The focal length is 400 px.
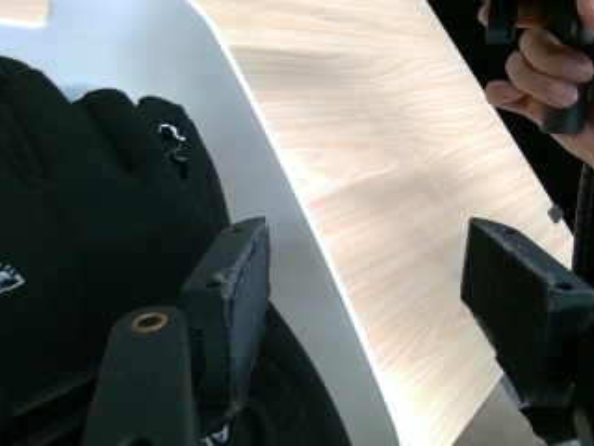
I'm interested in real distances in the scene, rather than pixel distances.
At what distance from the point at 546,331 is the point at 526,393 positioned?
1.4cm

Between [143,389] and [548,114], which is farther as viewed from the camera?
[548,114]

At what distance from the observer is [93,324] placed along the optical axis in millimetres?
129

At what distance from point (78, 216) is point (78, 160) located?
0.83 inches

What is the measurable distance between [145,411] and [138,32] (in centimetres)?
22.8

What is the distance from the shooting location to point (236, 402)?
0.078m

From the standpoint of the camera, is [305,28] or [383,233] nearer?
[383,233]

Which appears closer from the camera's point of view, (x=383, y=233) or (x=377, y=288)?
(x=377, y=288)

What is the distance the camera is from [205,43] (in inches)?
8.49

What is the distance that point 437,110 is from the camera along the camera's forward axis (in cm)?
51.0

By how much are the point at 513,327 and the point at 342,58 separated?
418mm

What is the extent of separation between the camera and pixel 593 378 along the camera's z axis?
6.2 centimetres

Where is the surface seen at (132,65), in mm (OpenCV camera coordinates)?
(-95, -92, 244)

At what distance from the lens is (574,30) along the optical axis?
0.212m

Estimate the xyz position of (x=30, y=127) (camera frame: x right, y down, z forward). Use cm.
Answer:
(-9.3, -3.3, 14.9)

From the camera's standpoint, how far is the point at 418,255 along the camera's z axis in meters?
0.373

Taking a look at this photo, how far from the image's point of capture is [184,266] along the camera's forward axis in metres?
0.143
